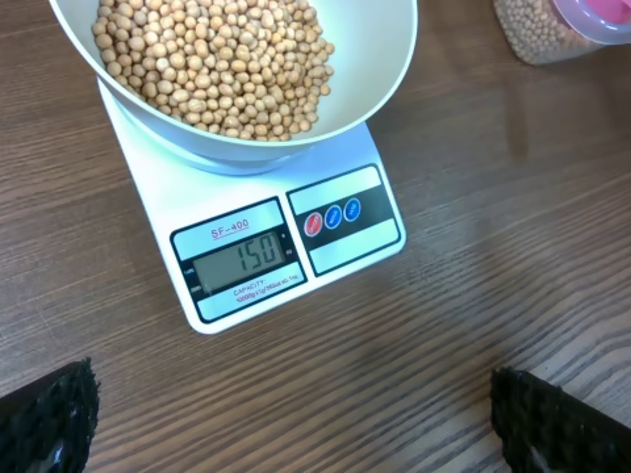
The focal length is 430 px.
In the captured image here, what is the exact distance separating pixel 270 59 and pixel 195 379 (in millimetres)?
186

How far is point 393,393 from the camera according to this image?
28.4 centimetres

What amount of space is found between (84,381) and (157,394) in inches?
6.43

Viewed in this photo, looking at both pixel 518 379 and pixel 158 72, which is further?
pixel 158 72

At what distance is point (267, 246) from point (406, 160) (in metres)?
0.132

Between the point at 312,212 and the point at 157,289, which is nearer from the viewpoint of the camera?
the point at 157,289

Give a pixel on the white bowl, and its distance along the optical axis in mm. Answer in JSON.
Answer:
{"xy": [389, 72], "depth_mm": 213}

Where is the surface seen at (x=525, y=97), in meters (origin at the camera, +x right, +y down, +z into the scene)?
(0.182, -0.120, 0.373)

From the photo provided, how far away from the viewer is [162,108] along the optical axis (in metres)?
0.212

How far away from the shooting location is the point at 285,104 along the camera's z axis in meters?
0.244

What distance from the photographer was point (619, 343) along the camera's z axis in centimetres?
35.8

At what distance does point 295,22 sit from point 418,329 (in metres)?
0.213

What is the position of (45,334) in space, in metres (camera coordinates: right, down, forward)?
(-0.145, 0.053, 0.224)

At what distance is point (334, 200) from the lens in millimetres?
273

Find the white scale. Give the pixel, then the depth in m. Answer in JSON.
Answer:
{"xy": [276, 250], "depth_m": 0.257}

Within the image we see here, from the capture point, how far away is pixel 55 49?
251mm

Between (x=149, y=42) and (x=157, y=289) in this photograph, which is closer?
(x=149, y=42)

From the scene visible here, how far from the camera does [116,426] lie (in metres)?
0.227

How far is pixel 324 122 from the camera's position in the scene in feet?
0.794
